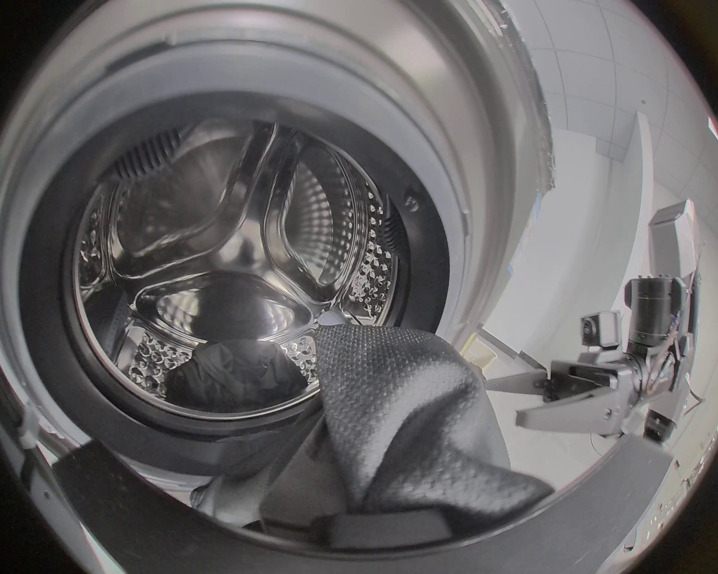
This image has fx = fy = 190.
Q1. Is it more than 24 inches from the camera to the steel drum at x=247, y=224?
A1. nope

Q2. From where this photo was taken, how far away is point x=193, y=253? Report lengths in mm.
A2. 259 millimeters

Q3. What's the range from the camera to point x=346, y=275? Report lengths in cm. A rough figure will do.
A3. 47 centimeters

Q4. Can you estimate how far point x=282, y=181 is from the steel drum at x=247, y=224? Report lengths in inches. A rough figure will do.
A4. 4 inches

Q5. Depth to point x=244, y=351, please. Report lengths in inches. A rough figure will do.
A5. 14 inches

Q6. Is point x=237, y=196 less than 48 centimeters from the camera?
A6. yep

